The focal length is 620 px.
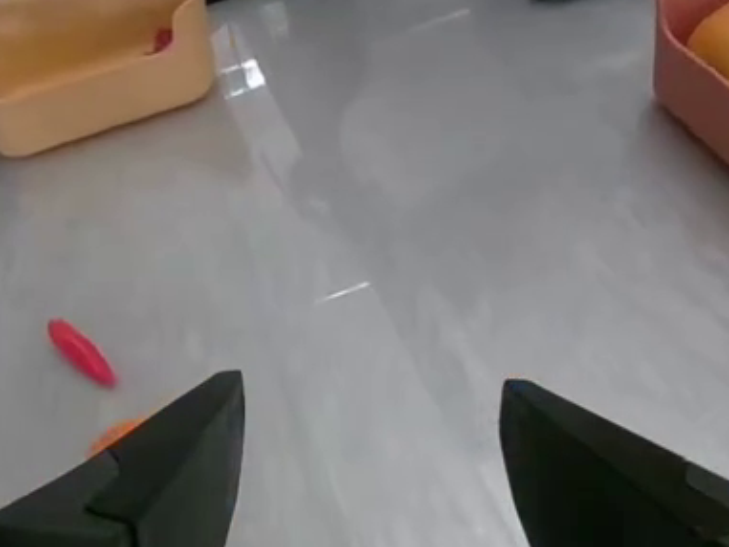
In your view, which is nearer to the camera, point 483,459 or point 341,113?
point 483,459

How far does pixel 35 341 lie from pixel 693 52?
412 mm

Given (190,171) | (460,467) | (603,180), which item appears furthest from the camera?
(190,171)

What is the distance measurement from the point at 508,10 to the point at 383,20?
0.102 meters

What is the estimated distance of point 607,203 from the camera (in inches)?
13.94

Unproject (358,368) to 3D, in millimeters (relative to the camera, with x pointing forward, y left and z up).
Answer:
(297, 3, -46)

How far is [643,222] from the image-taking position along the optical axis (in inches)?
13.40

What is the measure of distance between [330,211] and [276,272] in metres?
0.056

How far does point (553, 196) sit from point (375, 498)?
203 mm

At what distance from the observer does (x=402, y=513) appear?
0.809ft

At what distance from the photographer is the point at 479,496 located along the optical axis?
24.9cm

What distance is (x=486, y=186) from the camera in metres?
0.375

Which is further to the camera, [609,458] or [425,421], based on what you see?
[425,421]

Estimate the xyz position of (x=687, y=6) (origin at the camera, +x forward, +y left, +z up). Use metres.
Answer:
(0.383, -0.190, 0.157)

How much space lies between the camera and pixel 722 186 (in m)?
0.352

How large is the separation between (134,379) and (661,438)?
242 mm

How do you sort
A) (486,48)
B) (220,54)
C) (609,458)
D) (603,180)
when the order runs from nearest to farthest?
(609,458)
(603,180)
(486,48)
(220,54)

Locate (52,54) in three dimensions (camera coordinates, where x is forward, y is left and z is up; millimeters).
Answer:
(521, 269, 189)

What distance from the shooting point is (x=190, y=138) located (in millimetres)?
450

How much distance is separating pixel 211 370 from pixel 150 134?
0.768 ft

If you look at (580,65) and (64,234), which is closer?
(64,234)

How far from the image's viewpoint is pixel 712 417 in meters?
0.261

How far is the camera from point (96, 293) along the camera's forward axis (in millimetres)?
351
